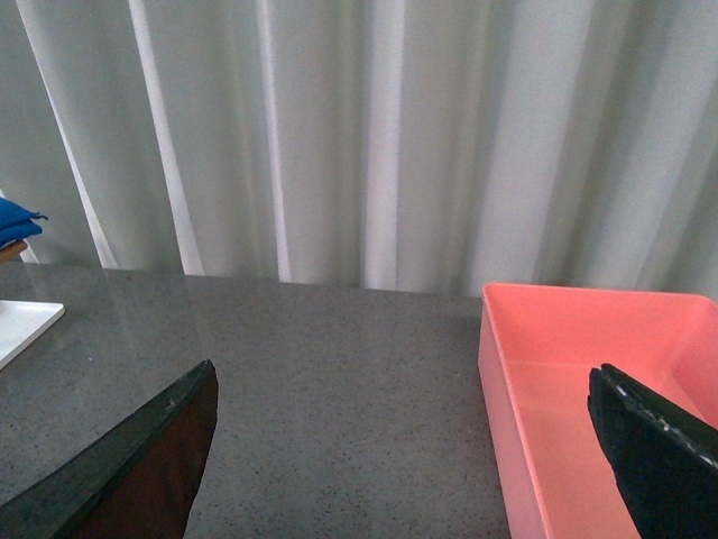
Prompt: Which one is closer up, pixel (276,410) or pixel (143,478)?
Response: pixel (143,478)

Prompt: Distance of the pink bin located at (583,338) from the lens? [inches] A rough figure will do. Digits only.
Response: 21

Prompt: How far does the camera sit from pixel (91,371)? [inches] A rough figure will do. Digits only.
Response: 21

